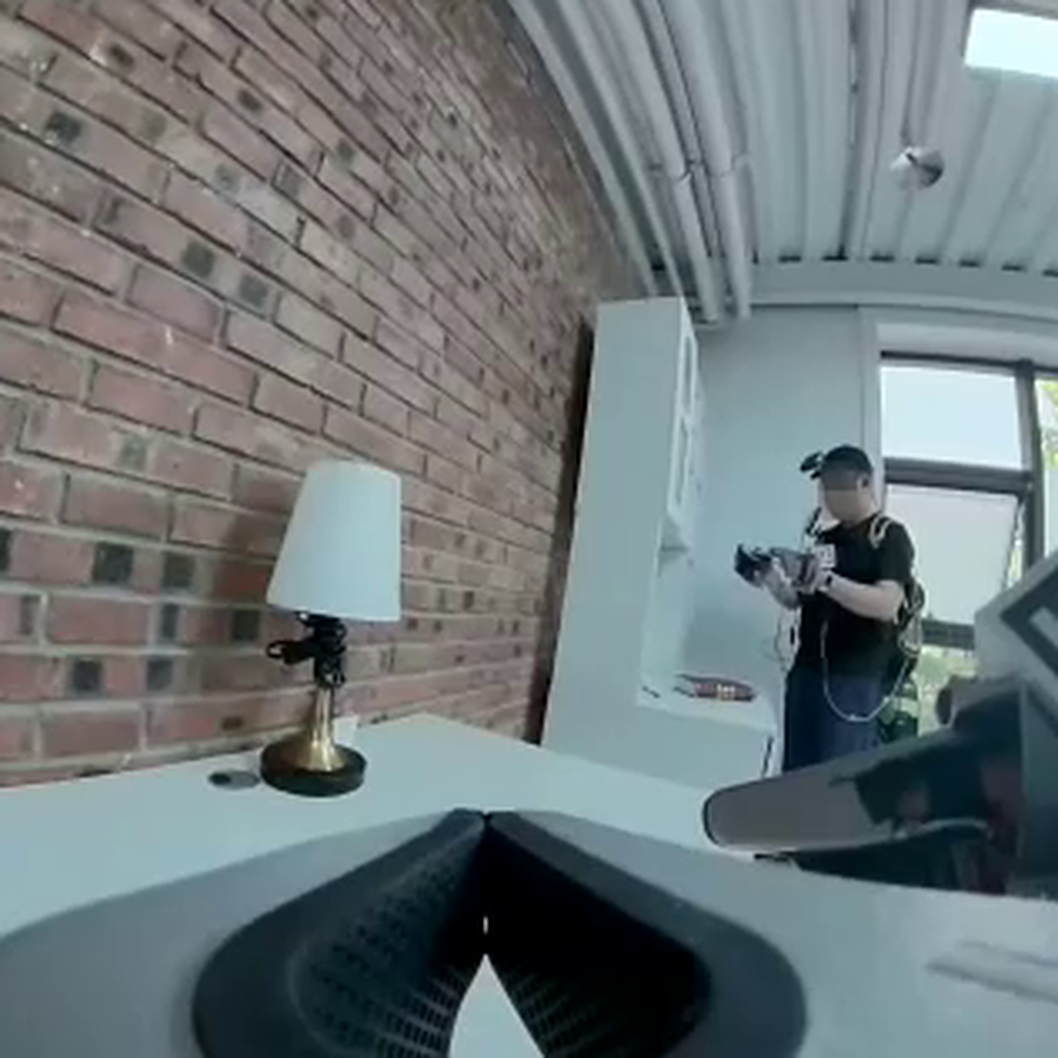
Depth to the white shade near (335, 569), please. Approximately 21.0 in.
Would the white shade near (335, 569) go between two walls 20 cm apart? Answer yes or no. Yes.
